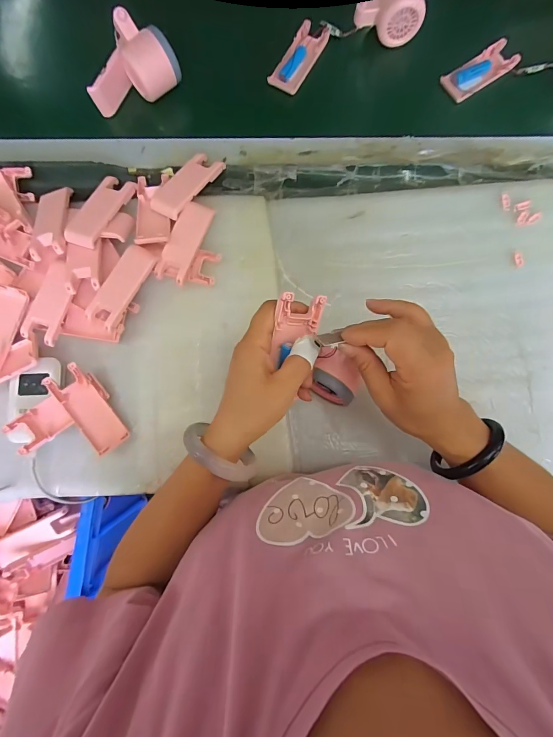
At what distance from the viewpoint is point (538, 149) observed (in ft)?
1.41

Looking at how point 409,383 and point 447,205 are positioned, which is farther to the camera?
point 447,205

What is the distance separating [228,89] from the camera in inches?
19.02

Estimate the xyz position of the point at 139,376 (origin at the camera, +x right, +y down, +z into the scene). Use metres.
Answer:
(-0.161, 0.009, 0.397)

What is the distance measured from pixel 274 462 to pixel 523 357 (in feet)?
1.04

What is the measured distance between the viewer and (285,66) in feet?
1.45

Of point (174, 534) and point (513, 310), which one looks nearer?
point (174, 534)

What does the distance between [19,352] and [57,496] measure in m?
0.18

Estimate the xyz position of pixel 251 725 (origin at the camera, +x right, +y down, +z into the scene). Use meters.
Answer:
(-0.012, 0.166, 0.157)

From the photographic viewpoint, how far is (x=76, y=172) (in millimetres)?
425

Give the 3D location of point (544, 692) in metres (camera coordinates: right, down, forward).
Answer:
(0.125, 0.151, 0.157)

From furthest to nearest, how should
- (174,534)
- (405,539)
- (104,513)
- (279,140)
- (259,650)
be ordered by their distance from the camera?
(104,513), (279,140), (174,534), (405,539), (259,650)

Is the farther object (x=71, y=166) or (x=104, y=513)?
(x=104, y=513)

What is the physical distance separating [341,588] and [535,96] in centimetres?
64.4

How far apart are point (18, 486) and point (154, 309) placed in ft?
0.84

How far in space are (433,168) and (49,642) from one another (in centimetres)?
61.0

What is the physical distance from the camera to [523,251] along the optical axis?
1.343ft

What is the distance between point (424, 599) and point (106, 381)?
1.212 feet

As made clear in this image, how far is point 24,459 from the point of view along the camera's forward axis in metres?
0.38

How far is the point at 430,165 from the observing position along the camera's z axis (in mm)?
425

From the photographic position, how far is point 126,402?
39.4 cm

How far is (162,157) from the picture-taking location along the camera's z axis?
44.3 cm

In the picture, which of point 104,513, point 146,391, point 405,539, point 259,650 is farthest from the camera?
point 104,513
